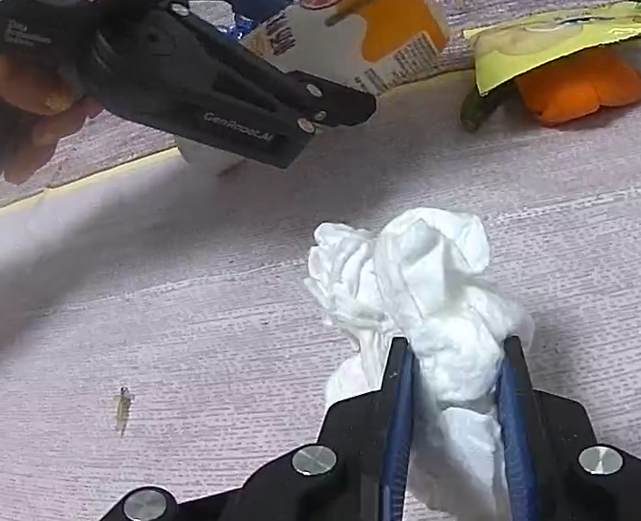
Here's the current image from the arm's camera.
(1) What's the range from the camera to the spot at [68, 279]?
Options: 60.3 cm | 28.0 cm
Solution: 28.0 cm
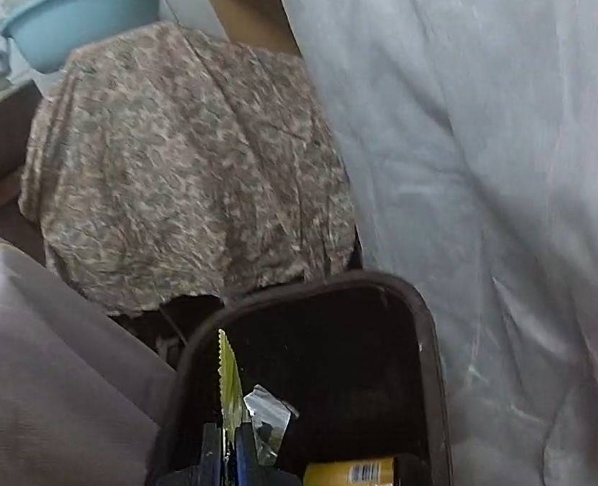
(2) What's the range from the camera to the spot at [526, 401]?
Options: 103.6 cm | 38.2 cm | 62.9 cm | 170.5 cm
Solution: 38.2 cm
